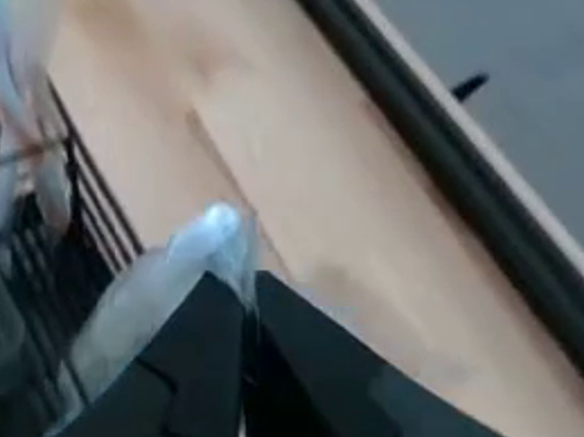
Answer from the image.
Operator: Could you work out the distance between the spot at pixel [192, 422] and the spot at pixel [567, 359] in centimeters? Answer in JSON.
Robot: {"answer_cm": 32.4}
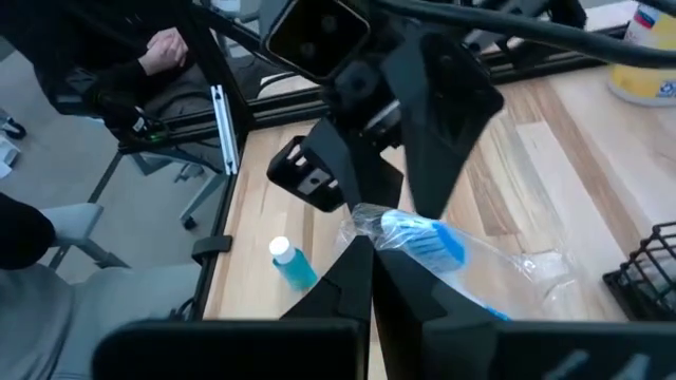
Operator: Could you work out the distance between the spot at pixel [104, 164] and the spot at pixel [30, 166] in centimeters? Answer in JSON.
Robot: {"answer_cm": 67.3}
